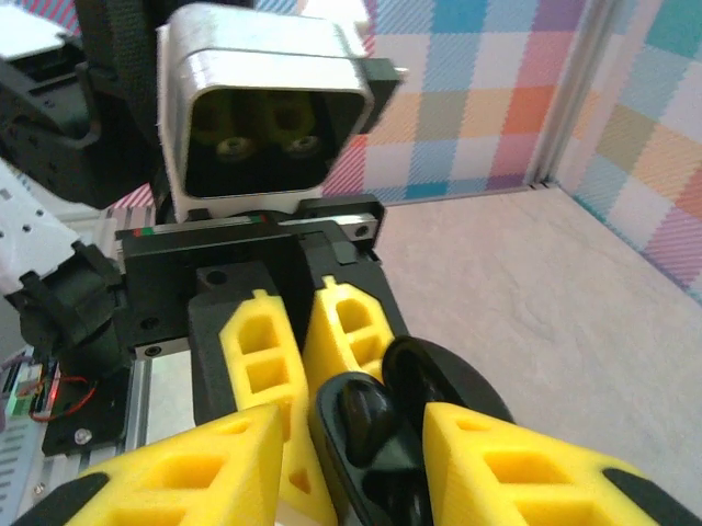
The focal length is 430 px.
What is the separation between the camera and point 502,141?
31.91 inches

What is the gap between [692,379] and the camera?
1.598ft

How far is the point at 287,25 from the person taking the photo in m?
0.09

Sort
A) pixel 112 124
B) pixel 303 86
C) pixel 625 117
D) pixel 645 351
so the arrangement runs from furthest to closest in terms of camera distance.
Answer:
1. pixel 625 117
2. pixel 645 351
3. pixel 112 124
4. pixel 303 86

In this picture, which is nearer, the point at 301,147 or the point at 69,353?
the point at 301,147

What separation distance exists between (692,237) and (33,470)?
83.5 centimetres

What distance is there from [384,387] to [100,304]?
36.1 cm

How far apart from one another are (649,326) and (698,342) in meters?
0.05

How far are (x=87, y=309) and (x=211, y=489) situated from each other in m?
0.38

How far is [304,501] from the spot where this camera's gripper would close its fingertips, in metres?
0.02

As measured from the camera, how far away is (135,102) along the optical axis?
16.9cm

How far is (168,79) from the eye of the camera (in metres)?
0.09

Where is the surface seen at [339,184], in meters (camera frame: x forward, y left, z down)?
(0.774, 0.011, -0.143)

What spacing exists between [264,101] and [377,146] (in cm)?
68.1

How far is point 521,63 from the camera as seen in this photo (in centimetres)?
71.6

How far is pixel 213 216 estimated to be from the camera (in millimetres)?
146

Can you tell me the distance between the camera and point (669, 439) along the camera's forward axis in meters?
0.43

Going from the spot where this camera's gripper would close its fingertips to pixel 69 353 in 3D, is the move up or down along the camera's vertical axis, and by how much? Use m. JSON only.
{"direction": "down", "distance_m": 0.049}

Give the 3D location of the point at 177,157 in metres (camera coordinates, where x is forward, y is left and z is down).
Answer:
(0.100, 0.039, -0.025)

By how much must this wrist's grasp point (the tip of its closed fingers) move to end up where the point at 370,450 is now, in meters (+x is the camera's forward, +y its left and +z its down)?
(0.000, -0.004, 0.005)

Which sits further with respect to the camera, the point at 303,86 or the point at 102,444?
the point at 102,444

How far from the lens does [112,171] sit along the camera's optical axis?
21.0cm

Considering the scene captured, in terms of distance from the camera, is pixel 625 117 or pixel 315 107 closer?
pixel 315 107

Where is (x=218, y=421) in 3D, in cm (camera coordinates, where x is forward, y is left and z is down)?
(8.1, 2.4, 3.0)

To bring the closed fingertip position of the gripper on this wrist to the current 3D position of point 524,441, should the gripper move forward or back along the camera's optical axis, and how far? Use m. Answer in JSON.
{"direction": "back", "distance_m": 0.022}

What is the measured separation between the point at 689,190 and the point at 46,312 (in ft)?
2.60

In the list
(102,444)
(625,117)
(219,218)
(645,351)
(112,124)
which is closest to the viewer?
(219,218)
